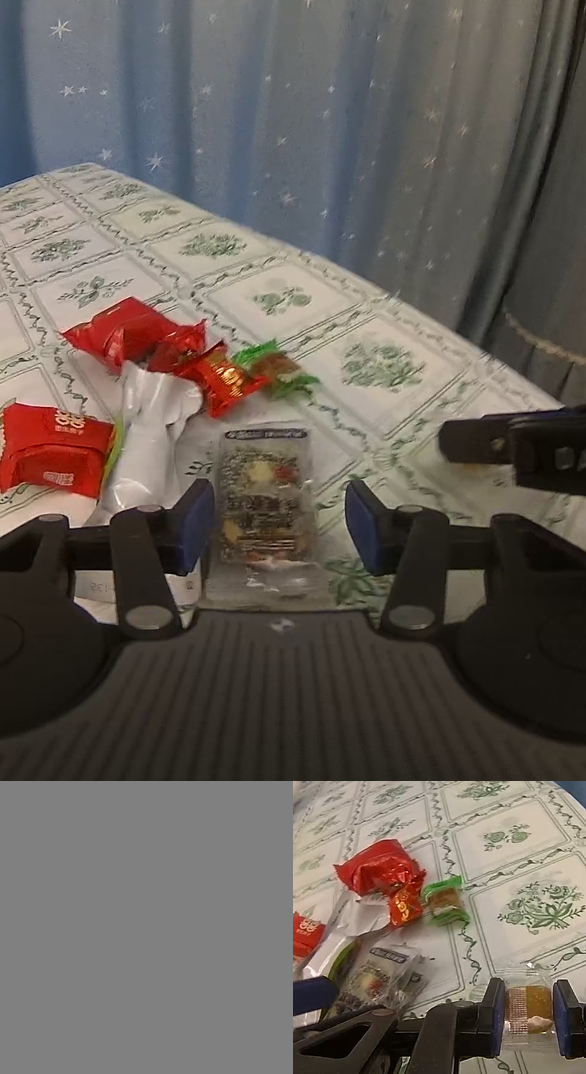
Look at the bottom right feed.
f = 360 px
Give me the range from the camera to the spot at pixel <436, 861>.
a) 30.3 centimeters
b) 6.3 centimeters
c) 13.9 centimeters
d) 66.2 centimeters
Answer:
a)
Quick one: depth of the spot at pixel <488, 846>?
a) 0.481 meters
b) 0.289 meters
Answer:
b)
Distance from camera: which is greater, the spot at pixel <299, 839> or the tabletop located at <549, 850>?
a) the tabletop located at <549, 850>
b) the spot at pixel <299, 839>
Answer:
b)
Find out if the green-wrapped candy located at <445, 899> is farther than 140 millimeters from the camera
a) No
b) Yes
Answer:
b)
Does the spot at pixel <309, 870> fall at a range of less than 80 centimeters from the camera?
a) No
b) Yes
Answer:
b)
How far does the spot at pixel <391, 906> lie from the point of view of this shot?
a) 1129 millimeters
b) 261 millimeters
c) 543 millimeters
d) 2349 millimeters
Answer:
b)
